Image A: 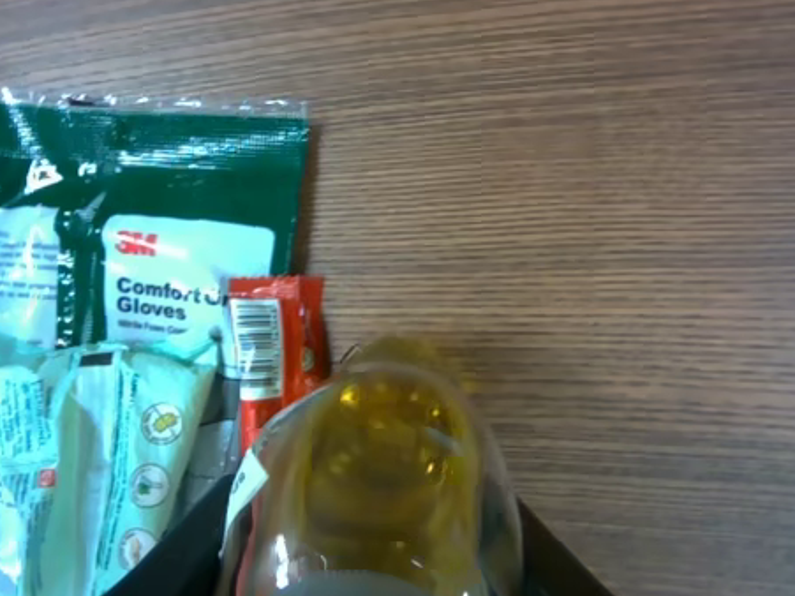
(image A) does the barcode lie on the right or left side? Left
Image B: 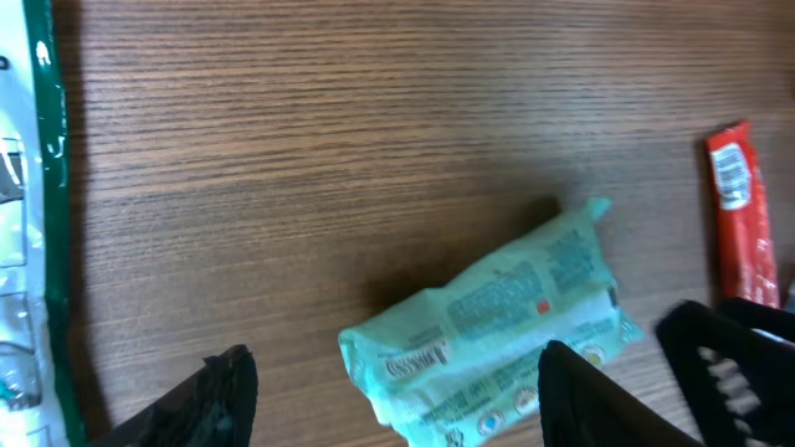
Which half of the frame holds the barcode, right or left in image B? Right
